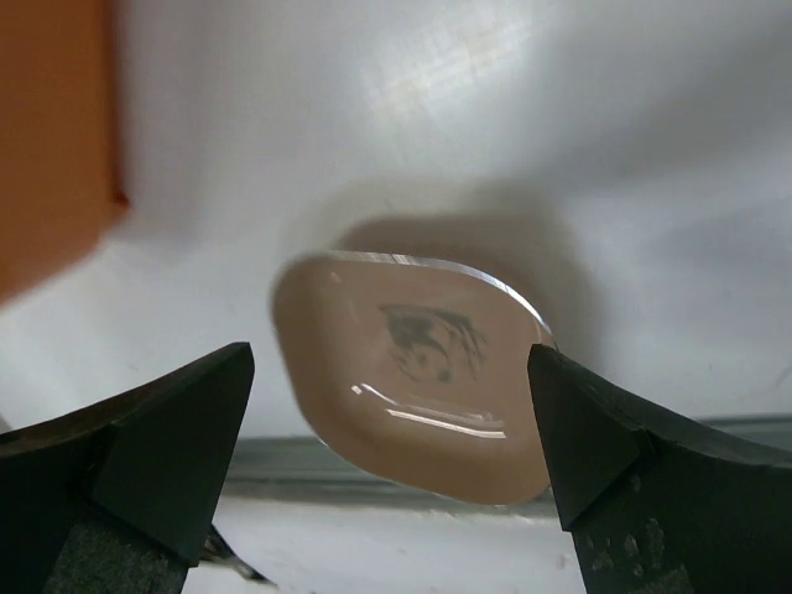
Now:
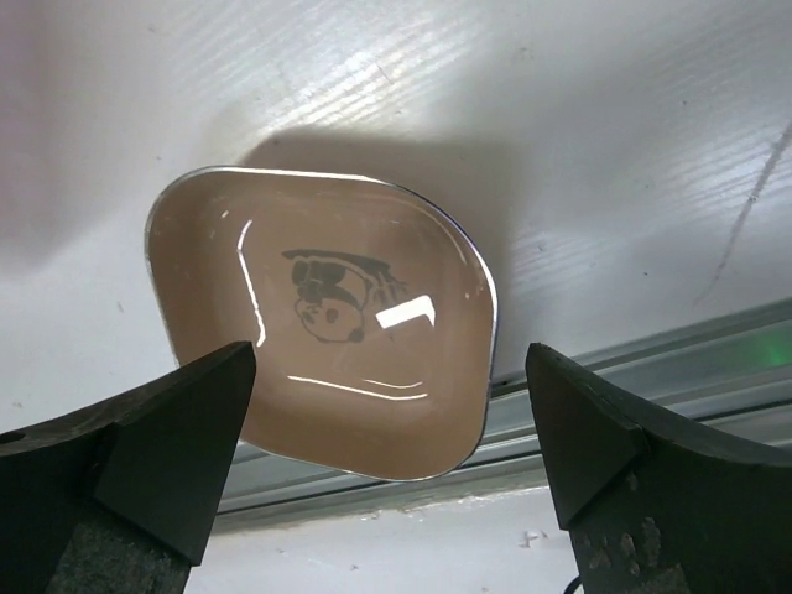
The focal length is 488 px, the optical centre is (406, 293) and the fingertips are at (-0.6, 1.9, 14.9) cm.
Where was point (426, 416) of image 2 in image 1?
[498, 449]
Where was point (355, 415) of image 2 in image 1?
[436, 440]
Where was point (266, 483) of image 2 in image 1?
[334, 467]
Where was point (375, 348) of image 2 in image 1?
[461, 388]
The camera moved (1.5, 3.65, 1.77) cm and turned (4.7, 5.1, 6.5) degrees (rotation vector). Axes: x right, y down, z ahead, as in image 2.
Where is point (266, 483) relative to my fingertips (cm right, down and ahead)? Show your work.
In image 1: (334, 467)
Lens distortion: small
With the camera's turn undone = (334, 467) rotated by (-4.7, -5.1, -6.5) degrees = (309, 527)
Parallax in y = 527 - 483 = 44 px
Pixels from centre = 527 - 293 = 234 px
Depth = (focal length * move down - pixels from centre * move ahead) / parallax = (488 * 3.65 - 234 * 1.77) / 44 = (1781.2 - 414.18) / 44 = 1367.02 / 44 = 31.1 cm
Right of the camera = (x - centre x) * depth / focal length = (266 - 406) * 31.1 / 488 = -8.9 cm
Down from the camera = (y - centre y) * depth / focal length = (483 - 293) * 31.1 / 488 = 12.1 cm
Offset = (right, down, depth) - fingertips = (-8.9, 12.1, 31.1) - (-0.6, 1.9, 14.9) = (-8.3, 10.2, 16.2) cm
Between the fingers? no
